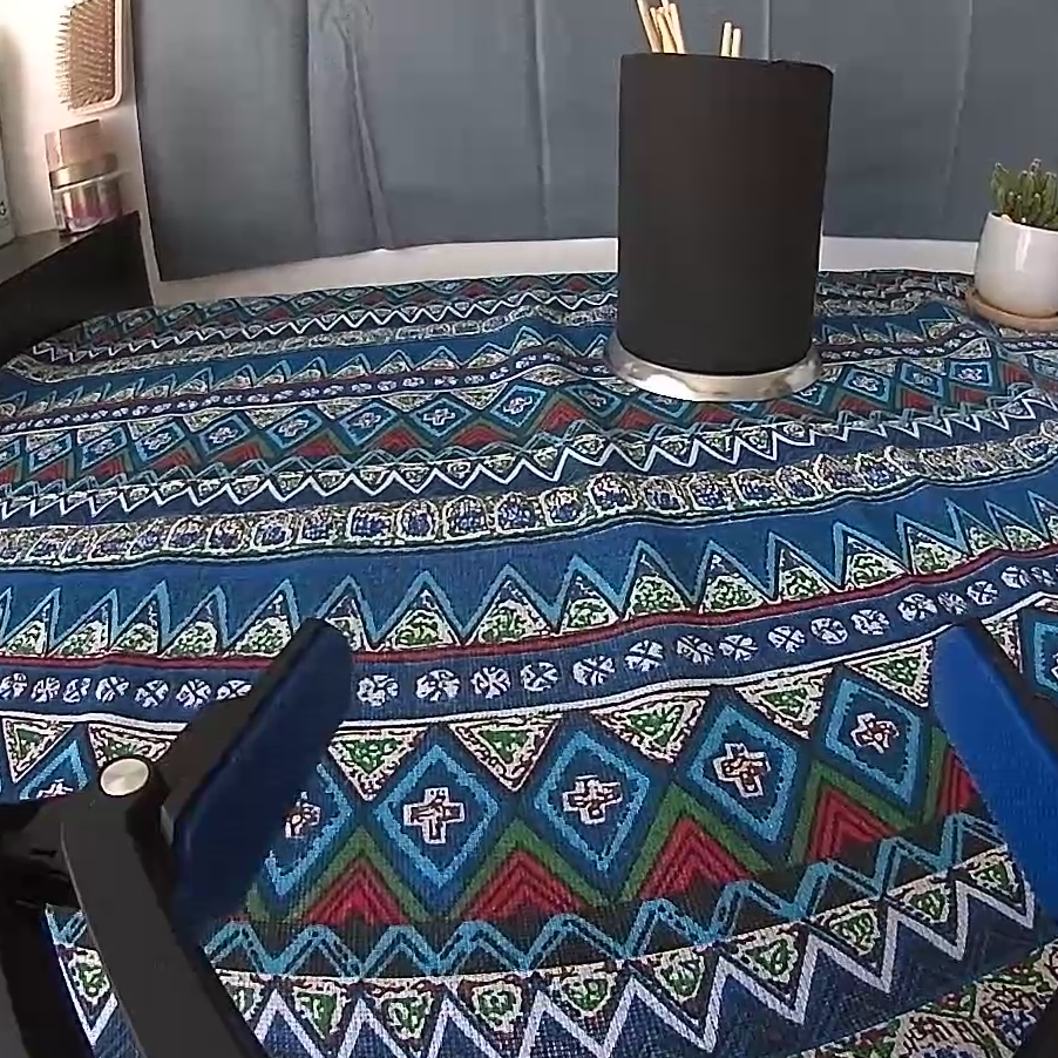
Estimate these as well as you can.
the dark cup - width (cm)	10.0
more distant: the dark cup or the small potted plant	small potted plant
